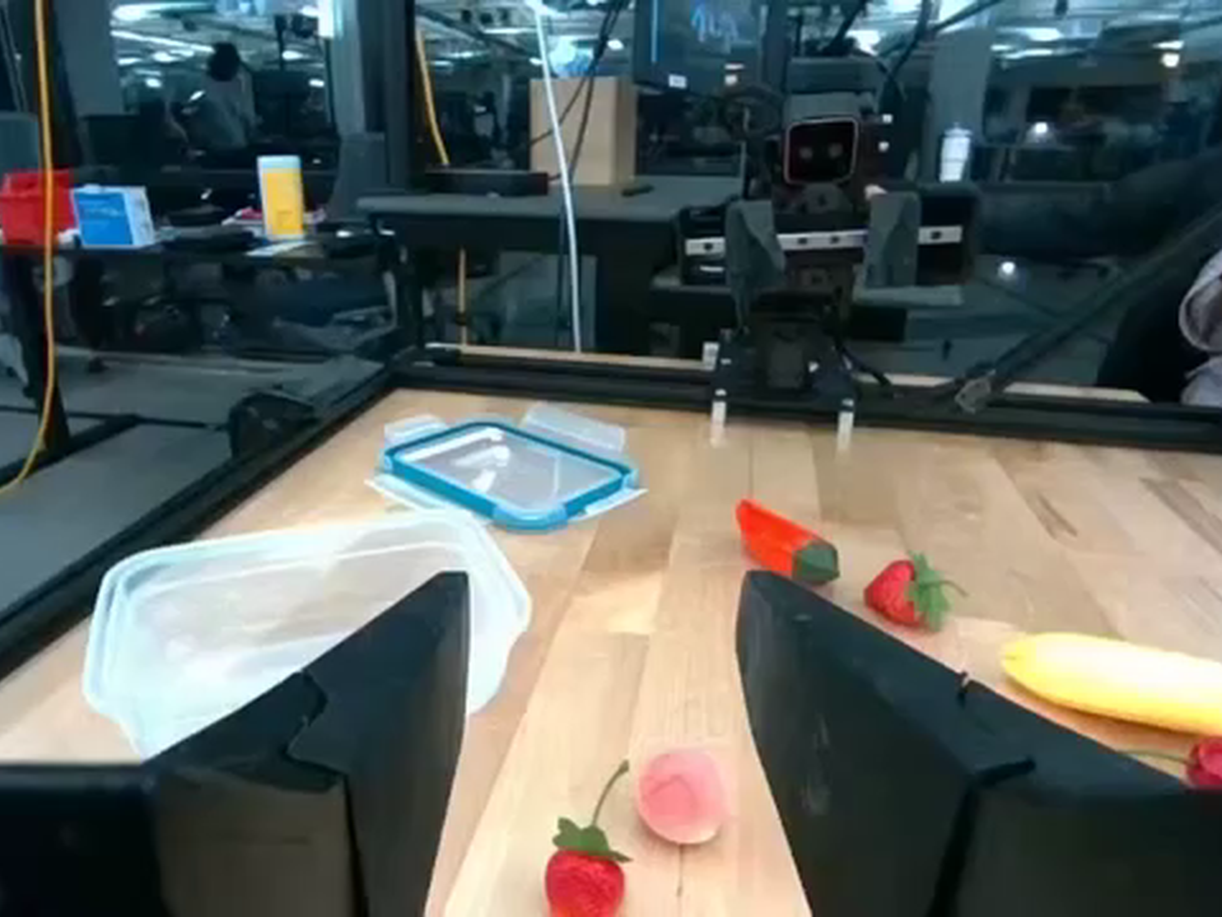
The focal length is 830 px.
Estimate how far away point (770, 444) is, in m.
0.672
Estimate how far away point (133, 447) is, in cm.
290.8
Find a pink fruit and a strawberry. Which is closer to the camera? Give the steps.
Pink fruit: at (683, 788), depth ≈ 29.8 cm
Strawberry: at (910, 587), depth ≈ 42.0 cm
Compare the depths: 29.8 < 42.0
Answer: pink fruit
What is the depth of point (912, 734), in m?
0.066
